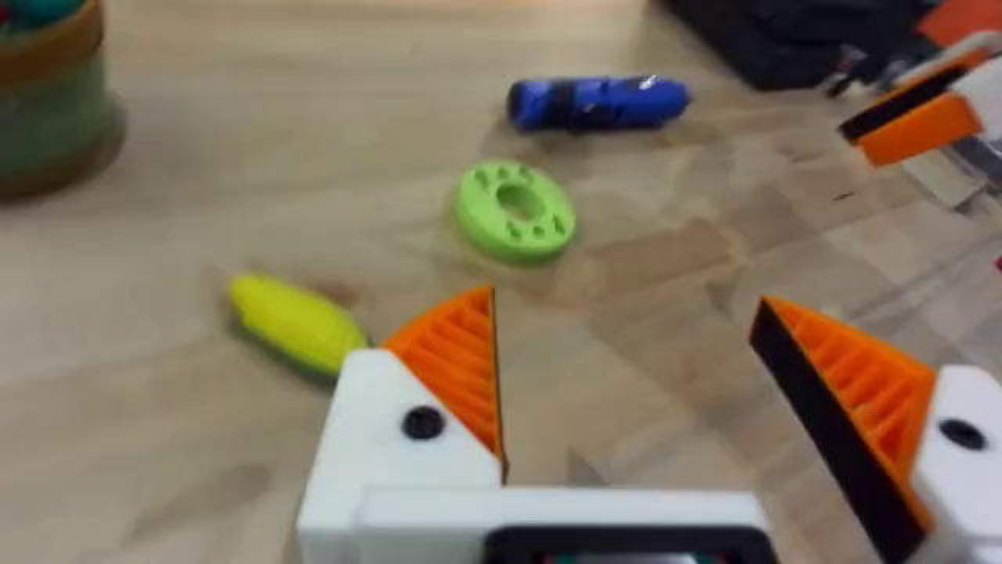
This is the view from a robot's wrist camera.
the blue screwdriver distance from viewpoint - 49.7 cm
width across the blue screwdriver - 4.9 cm
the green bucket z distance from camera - 26.0 cm
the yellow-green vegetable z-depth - 28.2 cm
